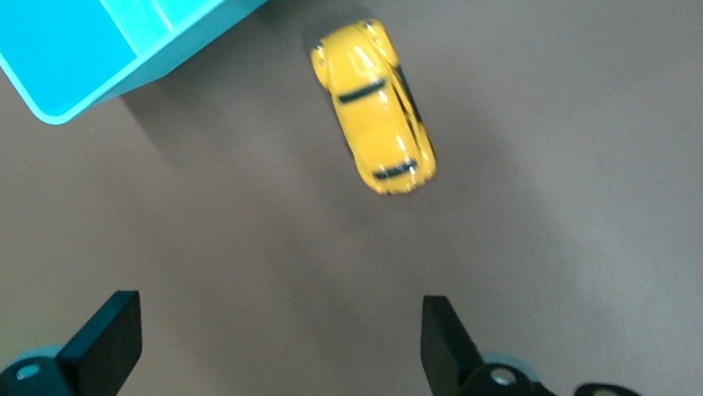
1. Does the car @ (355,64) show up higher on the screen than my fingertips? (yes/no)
Yes.
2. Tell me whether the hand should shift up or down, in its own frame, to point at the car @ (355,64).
It's up.
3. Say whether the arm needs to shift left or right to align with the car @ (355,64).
I'd say right.
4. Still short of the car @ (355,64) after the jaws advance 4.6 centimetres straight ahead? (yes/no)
Yes.
